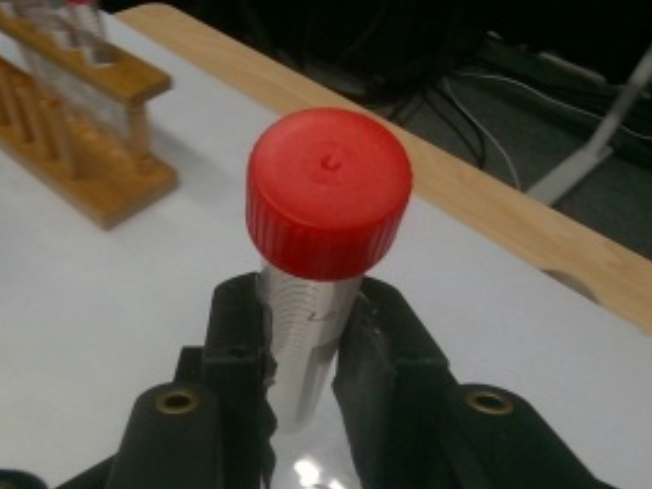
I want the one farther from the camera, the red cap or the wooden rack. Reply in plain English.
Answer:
For the red cap versus the wooden rack, the deeper object is the wooden rack.
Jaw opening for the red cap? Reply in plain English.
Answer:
Edge to edge, the red cap spans 1.8 cm.
